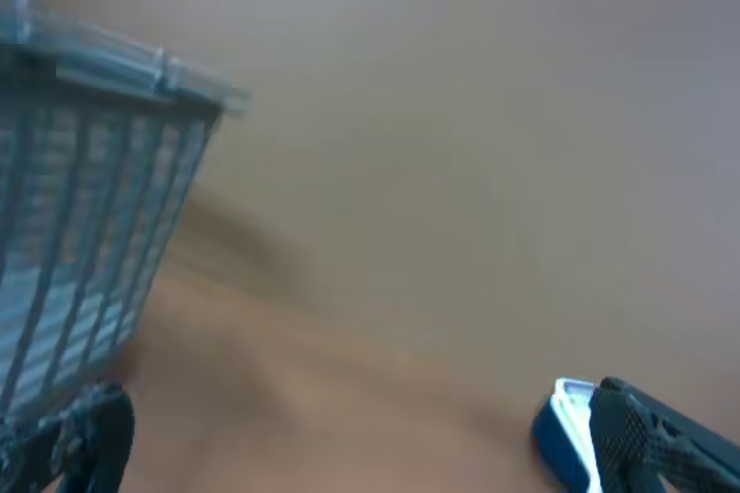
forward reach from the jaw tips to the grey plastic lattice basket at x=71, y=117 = 14.1 centimeters
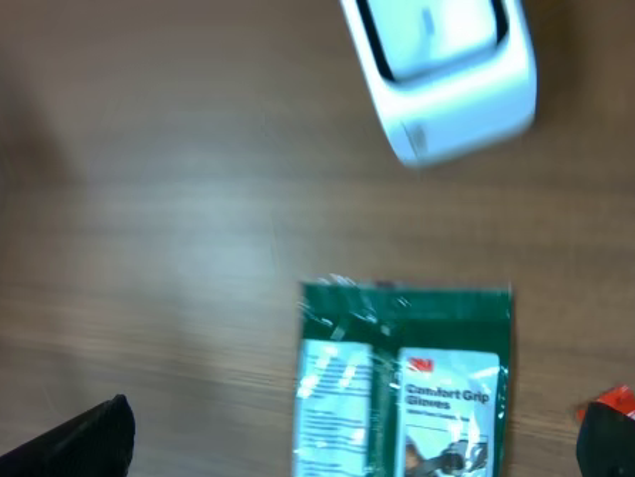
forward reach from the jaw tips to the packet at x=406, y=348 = 17.2 centimeters
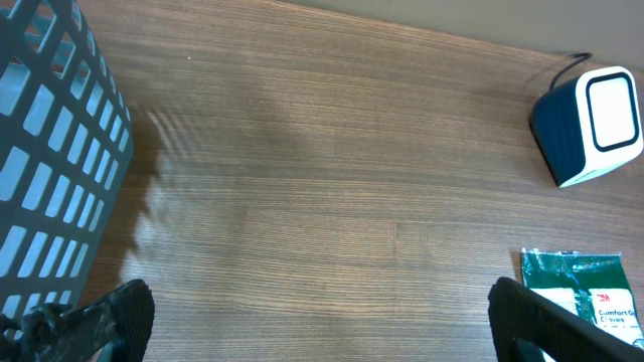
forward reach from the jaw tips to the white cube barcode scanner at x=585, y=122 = 28.0 centimeters
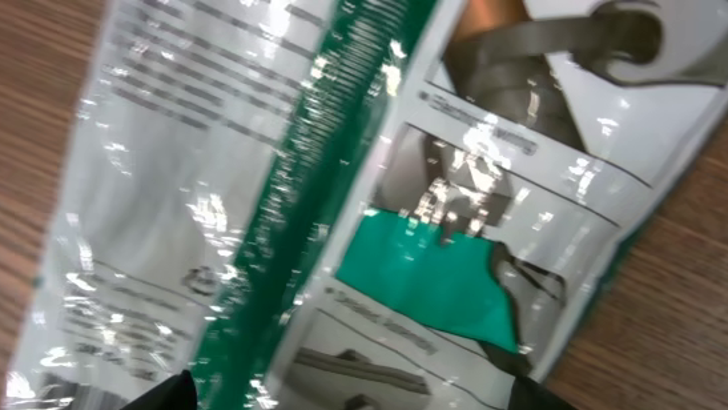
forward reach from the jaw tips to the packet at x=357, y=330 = 1.2 centimeters
